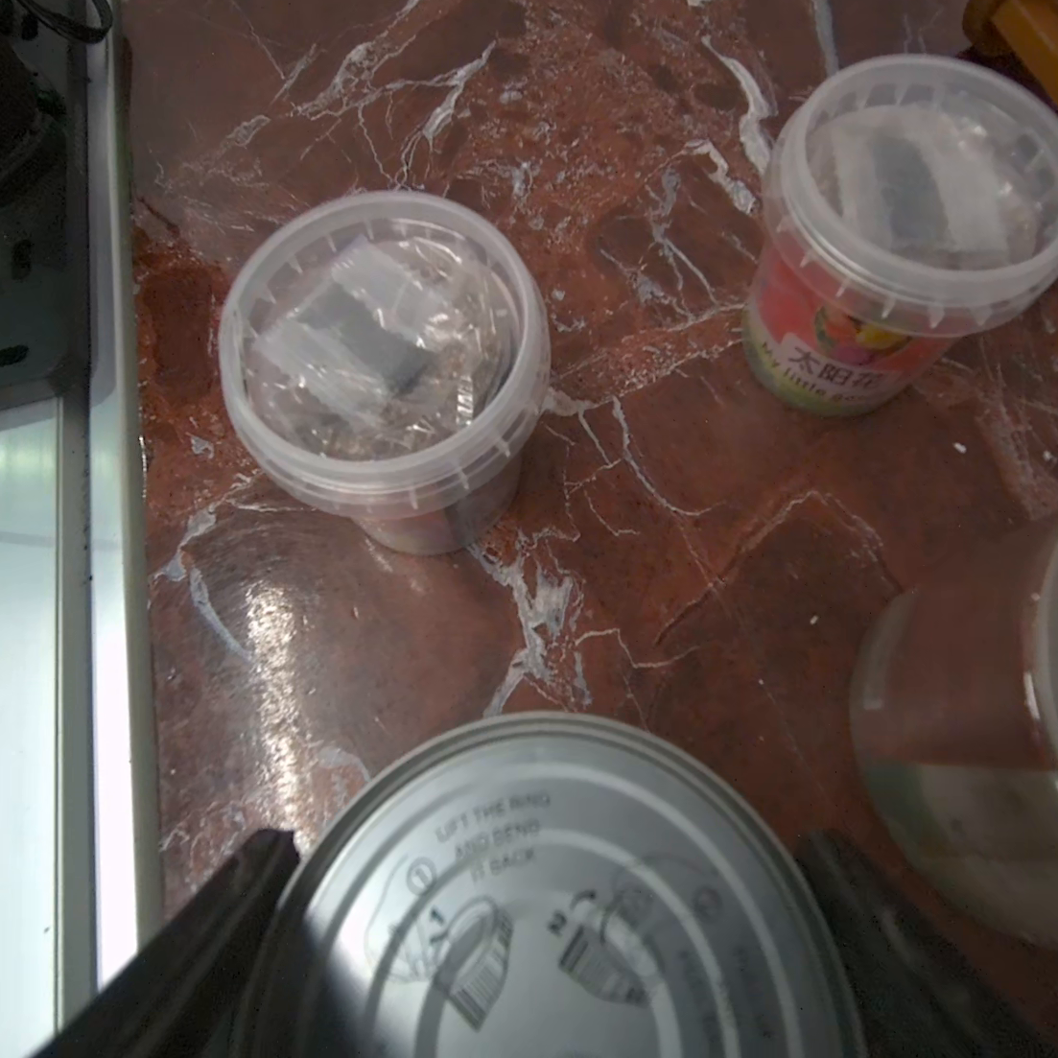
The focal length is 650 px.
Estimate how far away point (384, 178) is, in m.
0.24
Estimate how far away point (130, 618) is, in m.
0.18
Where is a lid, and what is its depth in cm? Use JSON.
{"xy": [548, 896], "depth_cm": 8.2}
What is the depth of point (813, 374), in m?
0.18
